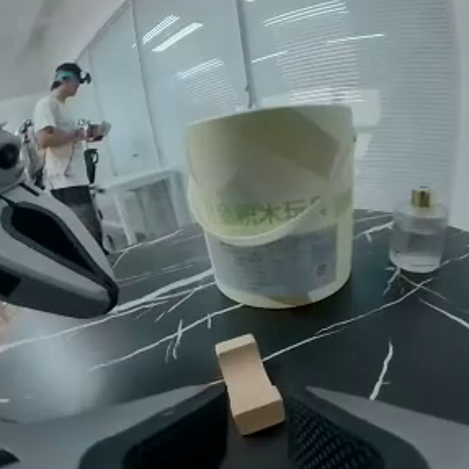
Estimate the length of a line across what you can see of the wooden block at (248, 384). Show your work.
Actual span ≈ 6.6 cm
Edges: (234, 339), (264, 431)
Apparent span = √((264 − 234)² + (431 − 339)²) = 97 px
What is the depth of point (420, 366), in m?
0.17
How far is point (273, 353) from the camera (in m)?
0.20
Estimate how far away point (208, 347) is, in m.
0.22
